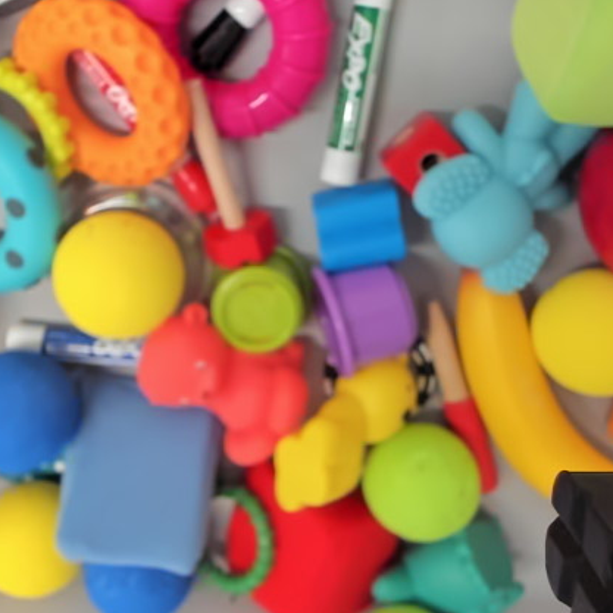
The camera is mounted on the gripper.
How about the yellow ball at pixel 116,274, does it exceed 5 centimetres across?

Yes

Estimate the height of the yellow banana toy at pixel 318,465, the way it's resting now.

It stands 6.7 centimetres high.

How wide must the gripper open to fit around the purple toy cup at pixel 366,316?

About 4.4 centimetres across.

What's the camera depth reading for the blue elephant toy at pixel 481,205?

It's 34.0 centimetres away.

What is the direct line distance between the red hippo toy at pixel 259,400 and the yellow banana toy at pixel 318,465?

Somewhere around 4.4 centimetres.

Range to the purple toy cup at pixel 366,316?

I'd say 35.0 centimetres.

